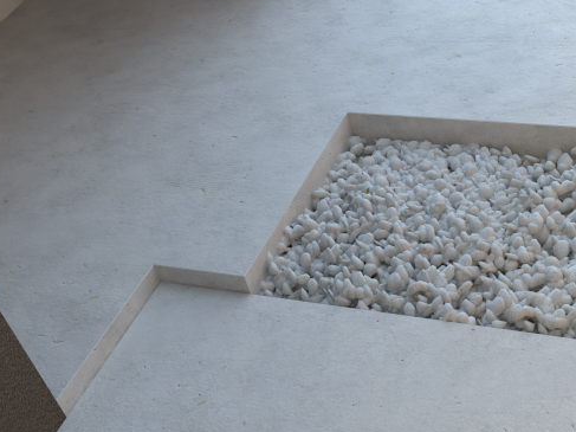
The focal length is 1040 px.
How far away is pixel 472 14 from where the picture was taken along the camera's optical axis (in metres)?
3.36

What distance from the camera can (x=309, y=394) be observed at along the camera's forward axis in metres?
2.36

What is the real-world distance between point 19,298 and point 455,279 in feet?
3.73

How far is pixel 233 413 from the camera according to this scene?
7.80ft

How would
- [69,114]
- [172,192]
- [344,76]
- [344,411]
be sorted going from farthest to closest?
[69,114]
[344,76]
[172,192]
[344,411]

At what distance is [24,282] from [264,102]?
35.8 inches

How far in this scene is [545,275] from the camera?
8.17 ft

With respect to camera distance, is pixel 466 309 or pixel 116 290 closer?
pixel 466 309

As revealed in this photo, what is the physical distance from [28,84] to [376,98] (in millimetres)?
1264

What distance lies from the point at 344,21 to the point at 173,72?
0.58 metres

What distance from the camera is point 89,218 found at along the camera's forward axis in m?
3.00

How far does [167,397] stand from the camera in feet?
8.10

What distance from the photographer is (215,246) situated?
2765mm

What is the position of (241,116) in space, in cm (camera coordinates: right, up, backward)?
(-14, 30, -322)

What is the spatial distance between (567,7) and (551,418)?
5.18ft

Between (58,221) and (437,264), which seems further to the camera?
(58,221)

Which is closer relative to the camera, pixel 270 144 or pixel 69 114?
pixel 270 144

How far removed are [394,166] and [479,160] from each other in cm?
24

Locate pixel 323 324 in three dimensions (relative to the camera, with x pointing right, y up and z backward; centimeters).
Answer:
(9, -26, -253)

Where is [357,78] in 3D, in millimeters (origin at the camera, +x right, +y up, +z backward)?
(215, 414, -3228)

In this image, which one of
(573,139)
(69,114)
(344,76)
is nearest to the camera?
(573,139)

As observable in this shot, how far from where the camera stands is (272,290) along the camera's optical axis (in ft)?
8.97

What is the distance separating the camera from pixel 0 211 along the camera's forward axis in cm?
313
